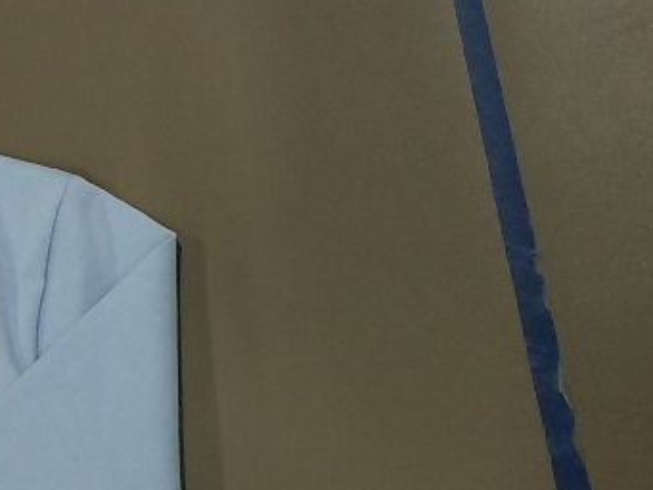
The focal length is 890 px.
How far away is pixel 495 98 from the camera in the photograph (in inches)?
12.00

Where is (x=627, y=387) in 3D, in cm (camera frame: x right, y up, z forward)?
(9.2, -4.4, 26.9)

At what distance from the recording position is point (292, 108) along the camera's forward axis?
332 mm

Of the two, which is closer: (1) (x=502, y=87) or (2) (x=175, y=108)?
(1) (x=502, y=87)

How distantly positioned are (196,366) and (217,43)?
0.418ft

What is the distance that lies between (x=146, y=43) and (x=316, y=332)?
14.4 centimetres

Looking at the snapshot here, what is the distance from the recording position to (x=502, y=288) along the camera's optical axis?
289 mm

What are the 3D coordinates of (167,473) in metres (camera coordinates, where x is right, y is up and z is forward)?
(-0.055, -0.079, 0.308)

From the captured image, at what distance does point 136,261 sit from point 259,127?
0.069 meters

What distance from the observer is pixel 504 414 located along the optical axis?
280mm

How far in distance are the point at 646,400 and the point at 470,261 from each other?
0.070 m

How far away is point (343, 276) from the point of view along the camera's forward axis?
0.310m

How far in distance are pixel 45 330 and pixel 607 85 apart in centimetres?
22.7

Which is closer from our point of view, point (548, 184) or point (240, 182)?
point (548, 184)

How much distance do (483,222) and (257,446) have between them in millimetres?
109

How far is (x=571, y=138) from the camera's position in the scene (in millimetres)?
292

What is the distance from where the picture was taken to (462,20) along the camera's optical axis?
0.315m

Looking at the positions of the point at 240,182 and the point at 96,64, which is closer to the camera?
the point at 240,182

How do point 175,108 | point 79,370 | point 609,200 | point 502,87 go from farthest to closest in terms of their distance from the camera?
point 175,108 > point 79,370 > point 502,87 > point 609,200

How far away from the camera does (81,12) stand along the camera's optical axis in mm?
378

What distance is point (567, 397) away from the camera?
0.901 feet

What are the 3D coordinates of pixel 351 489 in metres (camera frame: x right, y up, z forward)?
(0.008, -0.080, 0.293)

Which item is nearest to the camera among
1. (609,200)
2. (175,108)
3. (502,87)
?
(609,200)
